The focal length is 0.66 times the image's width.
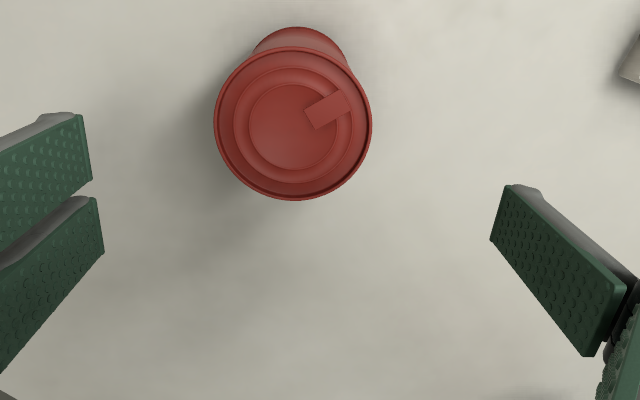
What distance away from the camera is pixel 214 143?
39.4 centimetres

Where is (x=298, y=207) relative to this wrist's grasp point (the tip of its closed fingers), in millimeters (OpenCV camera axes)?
(-14, 7, 250)

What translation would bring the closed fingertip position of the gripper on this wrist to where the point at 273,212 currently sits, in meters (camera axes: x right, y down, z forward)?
(-0.039, 0.012, 0.252)

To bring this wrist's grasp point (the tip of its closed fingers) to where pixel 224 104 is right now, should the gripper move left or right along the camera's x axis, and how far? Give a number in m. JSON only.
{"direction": "left", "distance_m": 0.046}

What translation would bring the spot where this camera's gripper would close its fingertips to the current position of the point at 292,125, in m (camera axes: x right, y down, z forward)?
(-0.008, -0.044, 0.074)

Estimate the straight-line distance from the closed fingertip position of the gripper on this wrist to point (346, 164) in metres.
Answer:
0.09

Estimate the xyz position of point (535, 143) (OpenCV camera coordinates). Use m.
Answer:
(0.203, -0.053, 0.403)

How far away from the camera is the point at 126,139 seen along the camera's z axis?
0.39 meters

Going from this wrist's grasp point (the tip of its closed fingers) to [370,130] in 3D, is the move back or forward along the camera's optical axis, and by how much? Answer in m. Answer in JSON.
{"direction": "forward", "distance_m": 0.072}

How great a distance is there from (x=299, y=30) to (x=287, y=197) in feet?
0.46

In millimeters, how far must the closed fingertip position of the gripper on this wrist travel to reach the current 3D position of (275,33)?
210

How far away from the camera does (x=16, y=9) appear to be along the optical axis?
13.42 inches

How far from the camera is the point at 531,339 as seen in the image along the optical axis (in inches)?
20.18

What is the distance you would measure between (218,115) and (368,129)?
8.6 centimetres

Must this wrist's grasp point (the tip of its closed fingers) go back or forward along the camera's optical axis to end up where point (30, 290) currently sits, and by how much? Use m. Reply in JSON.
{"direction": "back", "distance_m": 0.042}

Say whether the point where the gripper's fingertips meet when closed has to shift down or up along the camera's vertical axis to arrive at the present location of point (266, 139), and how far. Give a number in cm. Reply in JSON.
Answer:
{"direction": "up", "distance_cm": 3.6}

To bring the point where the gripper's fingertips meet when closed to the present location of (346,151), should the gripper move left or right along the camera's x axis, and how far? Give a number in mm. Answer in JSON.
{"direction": "right", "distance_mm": 24}

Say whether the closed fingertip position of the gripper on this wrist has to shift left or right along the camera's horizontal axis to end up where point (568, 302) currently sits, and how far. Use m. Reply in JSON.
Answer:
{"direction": "right", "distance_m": 0.084}

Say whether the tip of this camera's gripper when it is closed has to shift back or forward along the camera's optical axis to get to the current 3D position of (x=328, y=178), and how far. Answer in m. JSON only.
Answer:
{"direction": "forward", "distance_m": 0.089}

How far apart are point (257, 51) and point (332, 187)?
93 millimetres
